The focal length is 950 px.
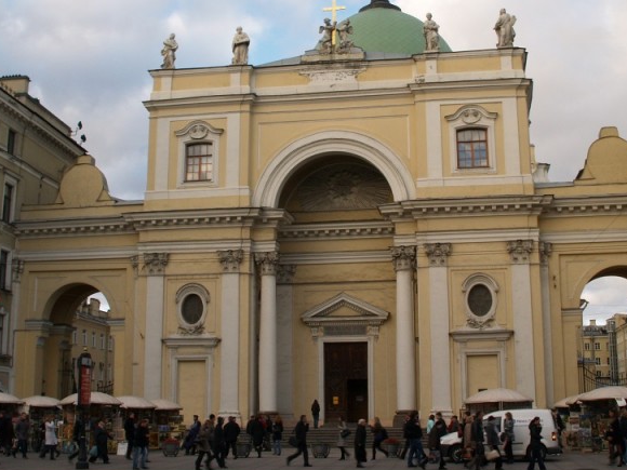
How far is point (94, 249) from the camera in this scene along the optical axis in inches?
1721

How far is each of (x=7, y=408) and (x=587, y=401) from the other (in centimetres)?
2191

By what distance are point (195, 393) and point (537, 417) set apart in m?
17.7

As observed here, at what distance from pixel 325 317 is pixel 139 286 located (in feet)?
27.5

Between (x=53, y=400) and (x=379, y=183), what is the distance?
56.7 ft

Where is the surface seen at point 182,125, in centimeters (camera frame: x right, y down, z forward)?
(-582, -484, 4204)

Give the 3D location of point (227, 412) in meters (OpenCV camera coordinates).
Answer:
(-3.49, 7.21, 39.00)

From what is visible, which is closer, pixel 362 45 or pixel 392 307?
pixel 392 307

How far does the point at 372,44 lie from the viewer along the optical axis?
53.6 metres

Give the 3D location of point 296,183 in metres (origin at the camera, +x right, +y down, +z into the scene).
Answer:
(-0.78, -2.42, 44.12)

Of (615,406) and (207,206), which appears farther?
(207,206)

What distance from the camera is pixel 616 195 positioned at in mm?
39416

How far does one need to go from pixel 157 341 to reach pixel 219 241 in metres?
5.00

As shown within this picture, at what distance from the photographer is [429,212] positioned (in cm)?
3891

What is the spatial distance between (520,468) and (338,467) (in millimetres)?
5080

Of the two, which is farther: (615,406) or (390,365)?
(390,365)

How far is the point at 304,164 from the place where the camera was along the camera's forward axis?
41685 mm

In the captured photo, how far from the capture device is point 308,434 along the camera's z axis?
38868 millimetres

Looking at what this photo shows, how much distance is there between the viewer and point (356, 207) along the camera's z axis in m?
44.0

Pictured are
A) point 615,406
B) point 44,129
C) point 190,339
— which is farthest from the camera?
point 44,129

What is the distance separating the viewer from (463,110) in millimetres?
39825

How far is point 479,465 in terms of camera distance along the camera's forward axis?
24525 mm

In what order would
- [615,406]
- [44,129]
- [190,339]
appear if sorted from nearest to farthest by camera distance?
[615,406] < [190,339] < [44,129]
